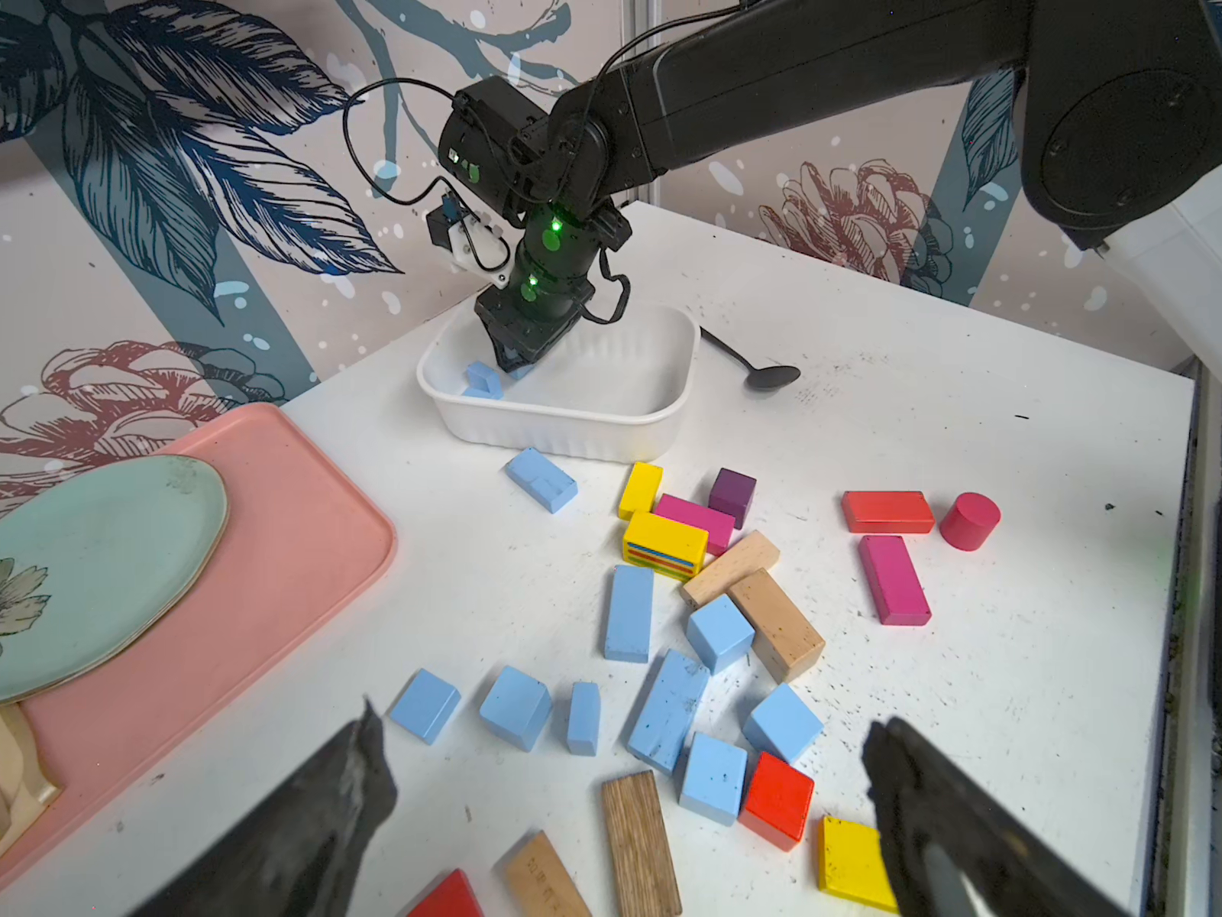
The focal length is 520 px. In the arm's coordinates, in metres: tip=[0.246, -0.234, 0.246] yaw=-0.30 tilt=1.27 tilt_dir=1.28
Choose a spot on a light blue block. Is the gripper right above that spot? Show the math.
Light blue block: pixel (661, 727)
Going straight down, the gripper lands at: (642, 914)
Error right in the image ≈ 0.015 m
Error up in the image ≈ 0.077 m
Image right, in the arm's axes = (cos(yaw), sin(yaw)) = (cos(-0.30), sin(-0.30)) = (0.955, -0.296)
Image up, in the arm's axes = (-sin(yaw), cos(yaw)) = (0.296, 0.955)
Move = error right × image right + error up × image up = 0.015 × (0.955, -0.296) + 0.077 × (0.296, 0.955) = (0.037, 0.069) m
Goal = tip + move = (0.246, -0.234) + (0.037, 0.069) = (0.283, -0.165) m
Distance to move = √(0.037² + 0.069²) = 0.078 m
Lined up (within 0.02 m)? 0.078 ≥ 0.02, so no
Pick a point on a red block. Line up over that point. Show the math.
Red block: pixel (779, 797)
Going straight down, the gripper lands at: (642, 914)
Error right in the image ≈ 0.072 m
Error up in the image ≈ 0.040 m
Image right, in the arm's axes = (cos(yaw), sin(yaw)) = (cos(-0.30), sin(-0.30)) = (0.955, -0.296)
Image up, in the arm's axes = (-sin(yaw), cos(yaw)) = (0.296, 0.955)
Move = error right × image right + error up × image up = 0.072 × (0.955, -0.296) + 0.040 × (0.296, 0.955) = (0.081, 0.017) m
Goal = tip + move = (0.246, -0.234) + (0.081, 0.017) = (0.327, -0.217) m
Distance to move = √(0.081² + 0.017²) = 0.083 m
Lined up to begin with (within 0.02 m)? 0.083 ≥ 0.02, so no
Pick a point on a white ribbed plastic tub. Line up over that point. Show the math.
White ribbed plastic tub: pixel (596, 393)
Going straight down, the gripper lands at: (642, 914)
Error right in the image ≈ -0.033 m
Error up in the image ≈ 0.378 m
Image right, in the arm's axes = (cos(yaw), sin(yaw)) = (cos(-0.30), sin(-0.30)) = (0.955, -0.296)
Image up, in the arm's axes = (-sin(yaw), cos(yaw)) = (0.296, 0.955)
Move = error right × image right + error up × image up = -0.033 × (0.955, -0.296) + 0.378 × (0.296, 0.955) = (0.080, 0.371) m
Goal = tip + move = (0.246, -0.234) + (0.080, 0.371) = (0.326, 0.137) m
Distance to move = √(0.080² + 0.371²) = 0.380 m
Lined up to begin with (within 0.02 m)? 0.380 ≥ 0.02, so no
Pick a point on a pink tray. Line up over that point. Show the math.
Pink tray: pixel (305, 545)
Going straight down, the gripper lands at: (642, 914)
Error right in the image ≈ -0.260 m
Error up in the image ≈ 0.213 m
Image right, in the arm's axes = (cos(yaw), sin(yaw)) = (cos(-0.30), sin(-0.30)) = (0.955, -0.296)
Image up, in the arm's axes = (-sin(yaw), cos(yaw)) = (0.296, 0.955)
Move = error right × image right + error up × image up = -0.260 × (0.955, -0.296) + 0.213 × (0.296, 0.955) = (-0.185, 0.280) m
Goal = tip + move = (0.246, -0.234) + (-0.185, 0.280) = (0.061, 0.046) m
Distance to move = √((-0.185)² + 0.280²) = 0.336 m
Lined up to begin with (within 0.02 m)? 0.336 ≥ 0.02, so no
